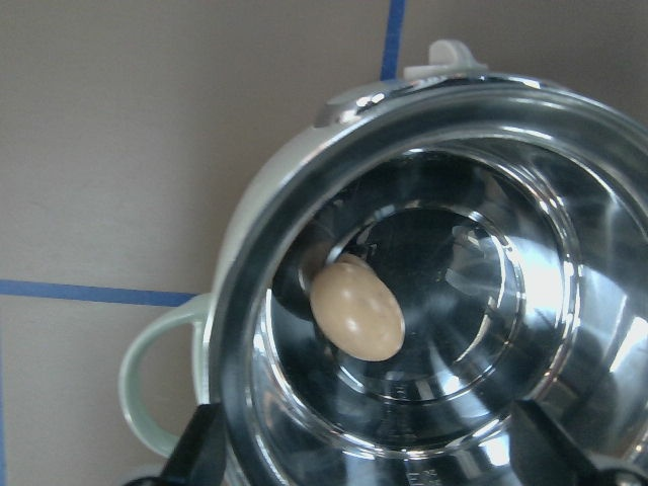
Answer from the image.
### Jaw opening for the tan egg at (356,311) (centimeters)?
4.2 cm wide.

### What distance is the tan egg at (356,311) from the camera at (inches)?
The camera is 9.5 in from the tan egg at (356,311).

